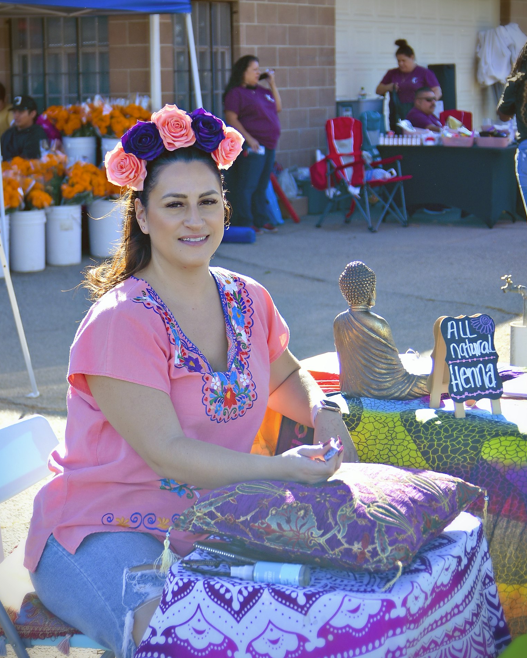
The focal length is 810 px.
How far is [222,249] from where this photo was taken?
8.40 m

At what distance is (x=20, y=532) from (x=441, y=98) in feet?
35.0

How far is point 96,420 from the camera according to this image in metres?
1.79

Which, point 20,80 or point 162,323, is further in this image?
point 20,80

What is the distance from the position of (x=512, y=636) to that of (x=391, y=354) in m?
0.79

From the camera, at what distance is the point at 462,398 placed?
2.06 meters

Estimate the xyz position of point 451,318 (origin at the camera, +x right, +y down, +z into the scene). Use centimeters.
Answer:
(50, -3, 215)

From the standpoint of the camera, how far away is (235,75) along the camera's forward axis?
346 inches

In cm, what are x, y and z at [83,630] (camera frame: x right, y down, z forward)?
(-38, 63, 168)

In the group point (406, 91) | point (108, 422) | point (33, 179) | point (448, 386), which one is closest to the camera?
point (108, 422)

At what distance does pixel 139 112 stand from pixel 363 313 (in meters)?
6.07

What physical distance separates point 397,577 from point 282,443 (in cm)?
92

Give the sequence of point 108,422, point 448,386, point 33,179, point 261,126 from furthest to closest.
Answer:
point 261,126 → point 33,179 → point 448,386 → point 108,422

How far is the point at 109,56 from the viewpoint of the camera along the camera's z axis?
945 centimetres

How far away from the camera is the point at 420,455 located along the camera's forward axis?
6.80 feet

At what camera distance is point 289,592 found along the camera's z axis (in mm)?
1361

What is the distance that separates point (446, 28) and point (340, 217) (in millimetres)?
5737

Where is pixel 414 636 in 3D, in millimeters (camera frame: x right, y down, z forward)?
(253, 519, 1361)

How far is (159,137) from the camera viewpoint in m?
1.87

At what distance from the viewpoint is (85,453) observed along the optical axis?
1806mm

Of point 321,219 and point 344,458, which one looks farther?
point 321,219

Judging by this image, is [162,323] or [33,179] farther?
[33,179]

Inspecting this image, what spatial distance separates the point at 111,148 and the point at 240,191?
183 cm
